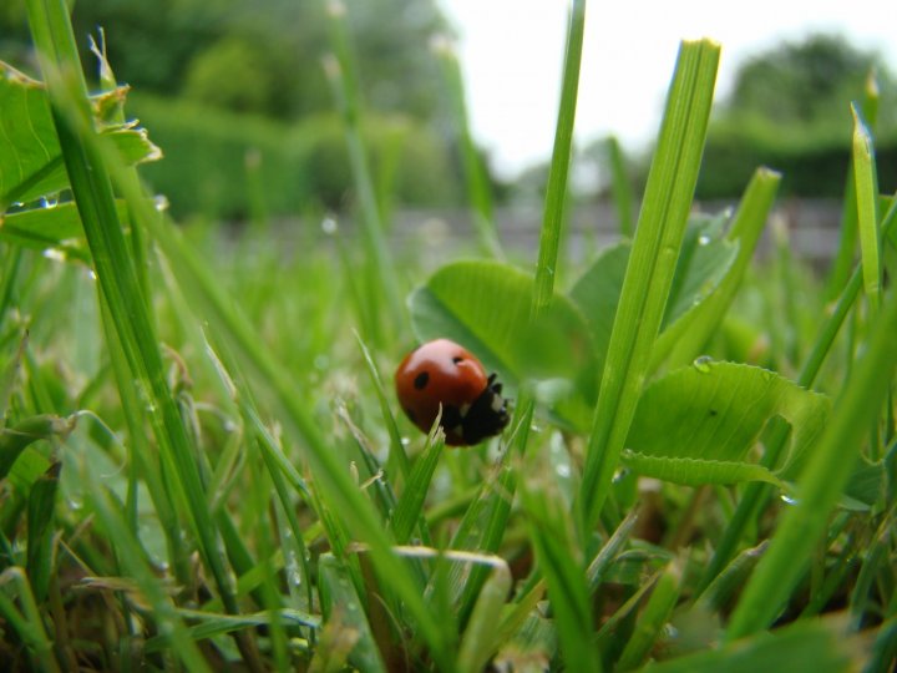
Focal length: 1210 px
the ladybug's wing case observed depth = 7.0 cm.
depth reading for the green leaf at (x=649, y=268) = 6.7 cm.
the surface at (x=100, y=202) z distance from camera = 6.7 cm.
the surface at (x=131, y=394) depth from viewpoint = 6.8 cm.
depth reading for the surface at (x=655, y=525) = 7.2 cm.
